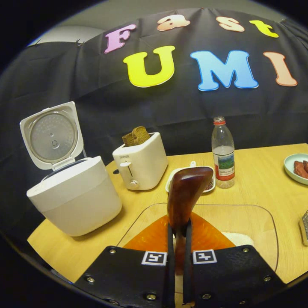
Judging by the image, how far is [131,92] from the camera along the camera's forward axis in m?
0.734

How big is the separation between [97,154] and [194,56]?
967 mm

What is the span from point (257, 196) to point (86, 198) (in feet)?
1.383

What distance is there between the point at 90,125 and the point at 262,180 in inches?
40.48

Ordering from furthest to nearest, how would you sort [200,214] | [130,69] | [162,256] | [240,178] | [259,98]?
[130,69], [259,98], [240,178], [200,214], [162,256]

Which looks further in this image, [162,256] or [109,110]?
[109,110]

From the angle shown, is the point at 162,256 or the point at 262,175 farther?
the point at 262,175

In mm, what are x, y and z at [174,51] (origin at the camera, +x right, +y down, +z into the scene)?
(77, -659, 574)

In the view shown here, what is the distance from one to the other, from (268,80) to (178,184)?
32.78 inches

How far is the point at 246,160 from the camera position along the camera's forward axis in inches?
17.89

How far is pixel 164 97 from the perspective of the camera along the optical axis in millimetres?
696

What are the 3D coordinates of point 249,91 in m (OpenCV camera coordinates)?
(0.476, -0.378, 0.521)

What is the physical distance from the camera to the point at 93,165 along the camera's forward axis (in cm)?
28.4

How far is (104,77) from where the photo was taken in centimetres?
73.4

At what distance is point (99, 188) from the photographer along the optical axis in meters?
0.293

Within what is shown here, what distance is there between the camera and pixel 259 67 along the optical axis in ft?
1.425

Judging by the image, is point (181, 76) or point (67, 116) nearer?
point (67, 116)

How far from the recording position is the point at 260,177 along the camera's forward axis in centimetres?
33.2

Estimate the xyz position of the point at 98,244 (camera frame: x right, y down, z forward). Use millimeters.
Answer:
(-155, 253, 259)

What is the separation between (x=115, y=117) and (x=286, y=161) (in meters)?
0.915

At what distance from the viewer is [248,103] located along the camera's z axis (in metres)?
0.548

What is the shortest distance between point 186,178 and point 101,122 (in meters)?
0.909

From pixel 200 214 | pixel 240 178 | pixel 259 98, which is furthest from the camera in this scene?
pixel 259 98
